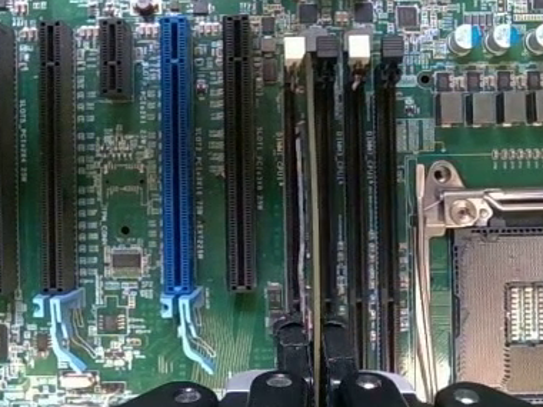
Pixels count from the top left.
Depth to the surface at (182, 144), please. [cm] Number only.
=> 18.3
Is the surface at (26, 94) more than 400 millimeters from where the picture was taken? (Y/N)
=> N
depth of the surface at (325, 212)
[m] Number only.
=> 0.187
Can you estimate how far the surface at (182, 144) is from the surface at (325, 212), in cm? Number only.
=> 5.2
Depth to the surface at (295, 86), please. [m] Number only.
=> 0.186
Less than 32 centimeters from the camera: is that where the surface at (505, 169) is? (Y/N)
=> Y
